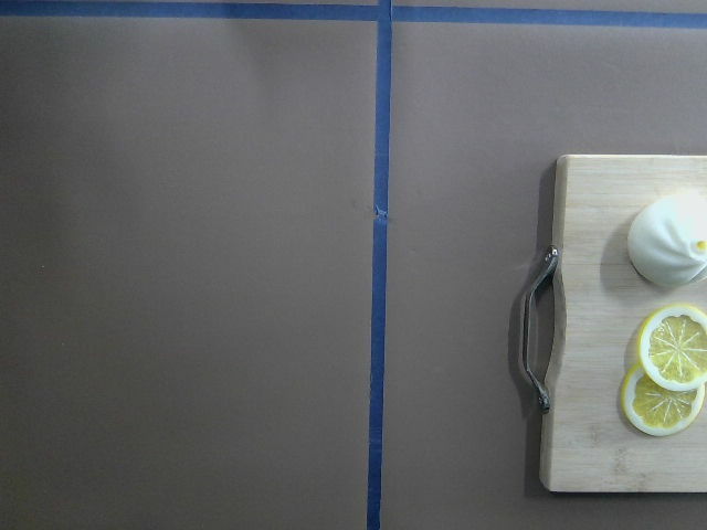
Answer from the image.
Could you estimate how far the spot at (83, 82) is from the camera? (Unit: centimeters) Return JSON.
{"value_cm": 35.0}
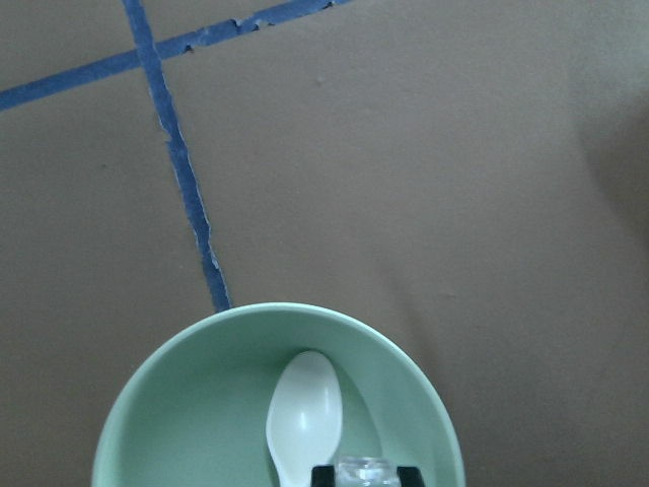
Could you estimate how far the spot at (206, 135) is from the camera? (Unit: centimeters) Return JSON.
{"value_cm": 23.8}
